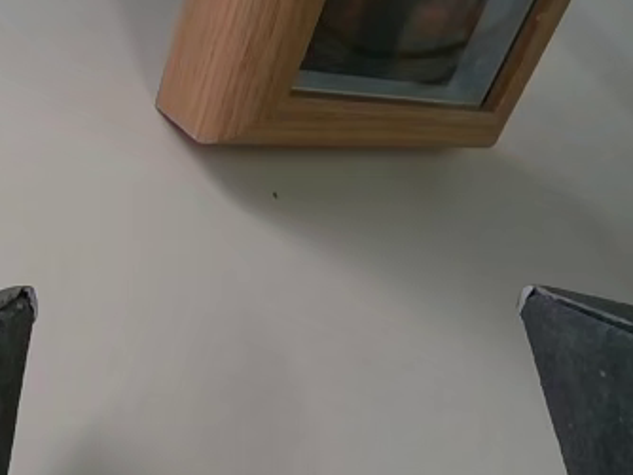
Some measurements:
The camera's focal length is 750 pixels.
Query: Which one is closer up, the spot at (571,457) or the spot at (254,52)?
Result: The spot at (571,457)
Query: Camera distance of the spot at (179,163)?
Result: 17.9 cm
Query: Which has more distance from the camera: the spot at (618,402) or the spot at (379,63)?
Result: The spot at (379,63)
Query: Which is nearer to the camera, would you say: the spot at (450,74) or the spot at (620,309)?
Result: The spot at (620,309)
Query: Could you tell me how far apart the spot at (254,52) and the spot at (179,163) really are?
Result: 3.2 cm
